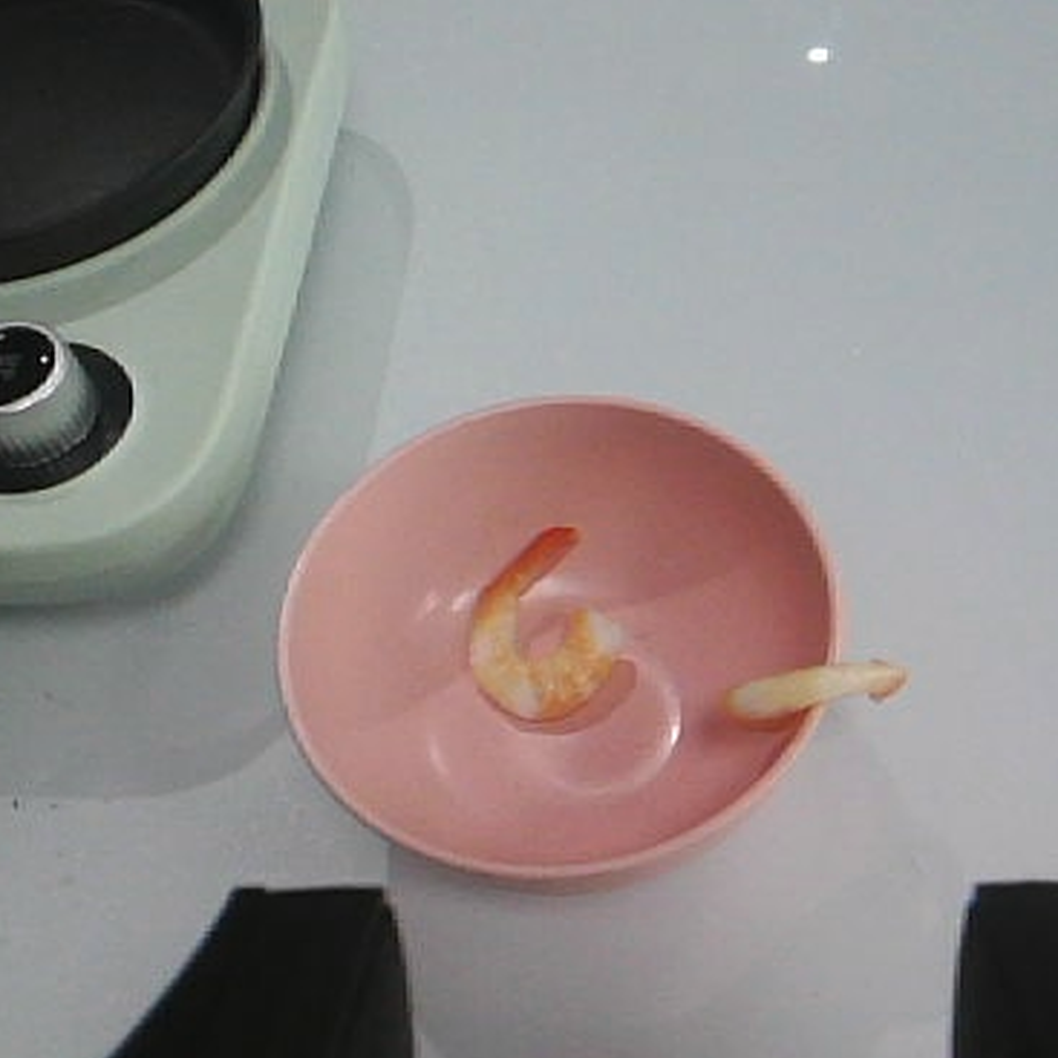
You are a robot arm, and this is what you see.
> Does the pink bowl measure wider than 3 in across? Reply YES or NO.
YES
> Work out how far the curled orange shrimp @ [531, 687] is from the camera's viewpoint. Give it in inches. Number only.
15.2
